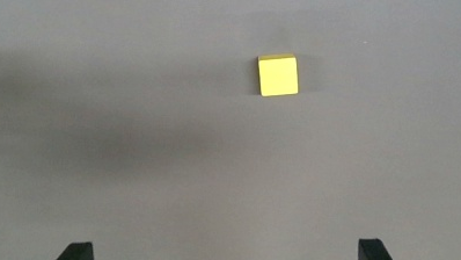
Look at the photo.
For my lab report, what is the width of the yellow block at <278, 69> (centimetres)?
4.9 cm
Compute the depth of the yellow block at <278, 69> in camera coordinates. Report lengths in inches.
23.5 in
